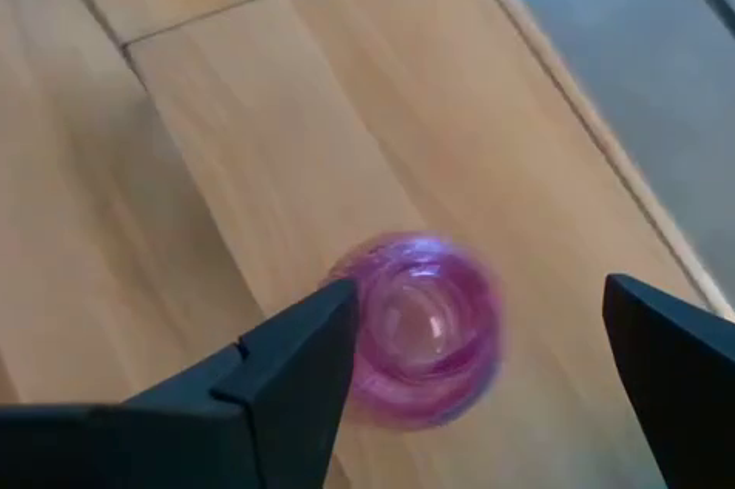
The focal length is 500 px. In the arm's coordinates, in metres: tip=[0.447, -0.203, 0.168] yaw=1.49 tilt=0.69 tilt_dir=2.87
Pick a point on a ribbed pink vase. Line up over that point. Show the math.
Ribbed pink vase: at (430, 301)
Where the gripper would land: (417, 339)
Offset right in the image ≈ -0.010 m (as if seen from straight overhead; perspective puts the point's pixel right of the landing spot)
Offset up in the image ≈ 0.001 m
Image right, in the arm's axes = (cos(yaw), sin(yaw)) = (cos(1.49), sin(1.49)) = (0.081, 0.997)
Image up, in the arm's axes = (-sin(yaw), cos(yaw)) = (-0.997, 0.081)
Move = offset right × image right + offset up × image up = -0.010 × (0.081, 0.997) + 0.001 × (-0.997, 0.081) = (-0.002, -0.010) m
Target = tip + move = (0.447, -0.203) + (-0.002, -0.010) = (0.445, -0.213) m
Distance to move = √((-0.002)² + (-0.010)²) = 0.010 m
Lined up before moving (within 0.02 m)? 0.010 < 0.02, so yes
